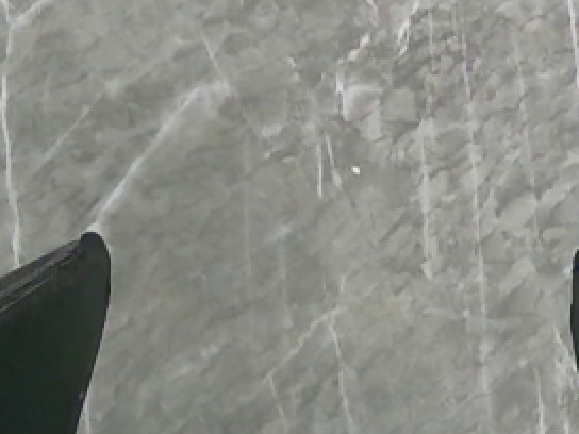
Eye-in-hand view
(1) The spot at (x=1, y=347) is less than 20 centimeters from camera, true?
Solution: Yes
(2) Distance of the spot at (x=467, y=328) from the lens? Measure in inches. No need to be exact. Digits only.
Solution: 15
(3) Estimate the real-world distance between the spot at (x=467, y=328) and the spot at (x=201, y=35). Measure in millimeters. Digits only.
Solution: 179
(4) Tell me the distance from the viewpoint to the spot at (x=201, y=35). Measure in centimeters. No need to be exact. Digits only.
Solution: 37
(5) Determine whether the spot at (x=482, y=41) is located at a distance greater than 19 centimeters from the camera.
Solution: Yes
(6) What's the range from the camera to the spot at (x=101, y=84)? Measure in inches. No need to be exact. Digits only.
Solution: 14
